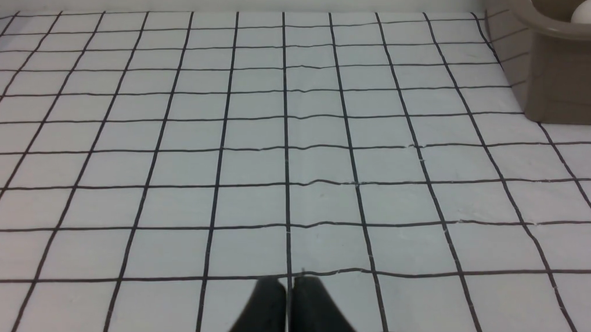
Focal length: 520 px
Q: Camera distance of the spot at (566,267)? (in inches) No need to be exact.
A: 11 in.
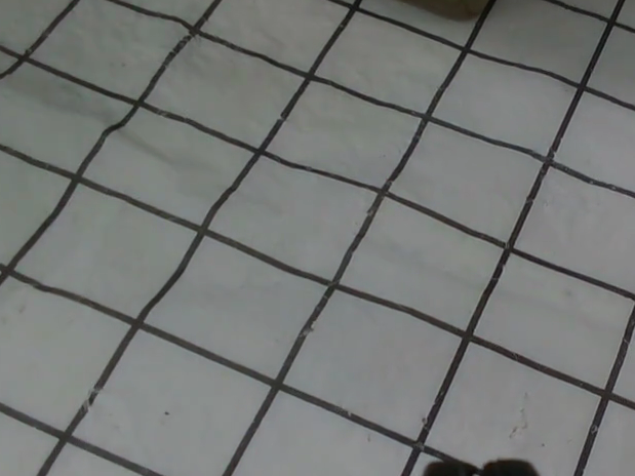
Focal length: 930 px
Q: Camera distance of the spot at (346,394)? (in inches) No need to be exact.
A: 11 in.
